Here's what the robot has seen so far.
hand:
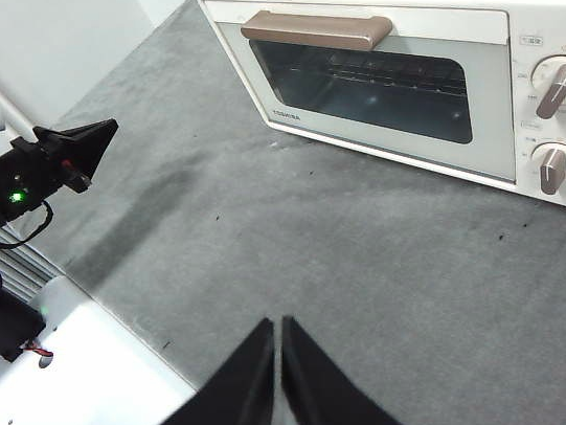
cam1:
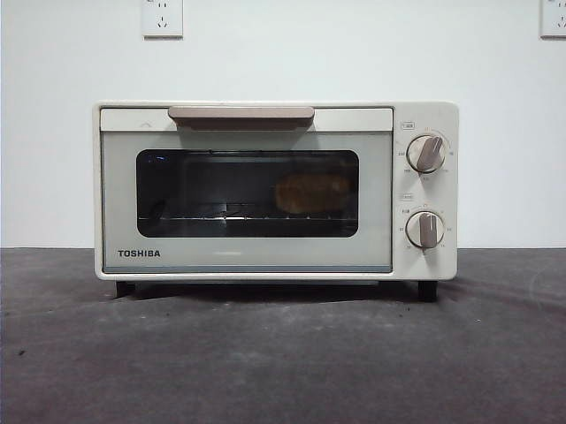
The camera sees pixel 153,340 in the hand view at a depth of 0.49 metres.
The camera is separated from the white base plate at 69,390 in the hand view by 0.48 metres.
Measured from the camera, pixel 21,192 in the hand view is 0.47 metres away.
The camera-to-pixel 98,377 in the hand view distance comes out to 0.48 metres.
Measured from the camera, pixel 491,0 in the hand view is 0.29 metres away.
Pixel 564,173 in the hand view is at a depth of 0.34 metres.
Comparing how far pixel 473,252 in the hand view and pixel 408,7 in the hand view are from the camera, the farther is pixel 473,252 in the hand view.
